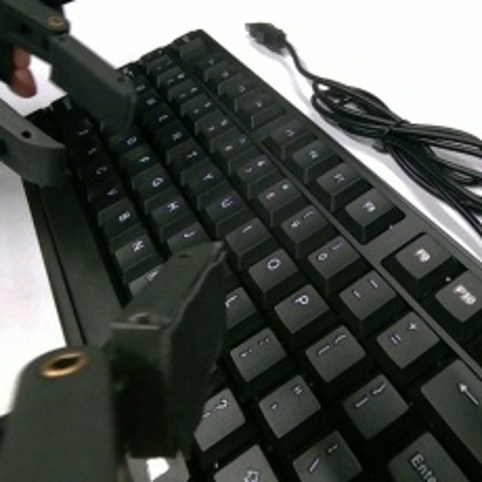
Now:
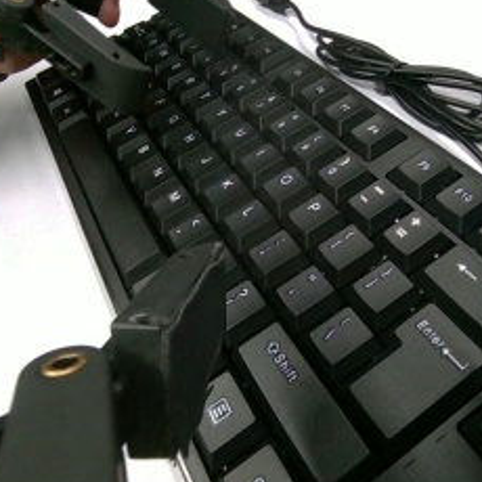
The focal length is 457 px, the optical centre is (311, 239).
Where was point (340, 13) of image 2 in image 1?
[338, 55]
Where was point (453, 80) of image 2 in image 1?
[457, 144]
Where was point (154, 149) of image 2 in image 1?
[135, 217]
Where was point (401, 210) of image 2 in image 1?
[396, 308]
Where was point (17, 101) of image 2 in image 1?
hidden
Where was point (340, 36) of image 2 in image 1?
[337, 86]
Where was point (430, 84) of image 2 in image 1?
[432, 146]
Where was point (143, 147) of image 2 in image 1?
[124, 214]
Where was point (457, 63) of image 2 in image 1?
[461, 118]
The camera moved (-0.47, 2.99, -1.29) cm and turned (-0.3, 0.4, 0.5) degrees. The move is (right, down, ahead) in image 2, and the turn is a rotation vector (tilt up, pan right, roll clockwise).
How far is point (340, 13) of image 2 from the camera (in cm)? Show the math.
Match in image 1: (338, 55)
Lens distortion: small
With the camera's turn undone = (338, 55) rotated by (0.3, -0.4, -0.5) degrees = (333, 52)
Shift in y = 52 - 13 = 39 px
Pixels from centre = 52 - 239 = -187 px
Depth = (focal length * move down - pixels from centre * move ahead) / shift = (457 * 2.99 - (-187) * (-1.29)) / 39 = (1366.43 - 241.23) / 39 = 1125.2 / 39 = 28.9 cm
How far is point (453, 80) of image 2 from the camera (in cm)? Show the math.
Match in image 1: (457, 144)
Lens distortion: small
With the camera's turn undone = (457, 144) rotated by (0.3, -0.4, -0.5) degrees = (453, 140)
Shift in y = 140 - 80 = 60 px
Pixels from centre = 140 - 239 = -99 px
Depth = (focal length * move down - pixels from centre * move ahead) / shift = (457 * 2.99 - (-99) * (-1.29)) / 60 = (1366.43 - 127.71) / 60 = 1238.72 / 60 = 20.6 cm
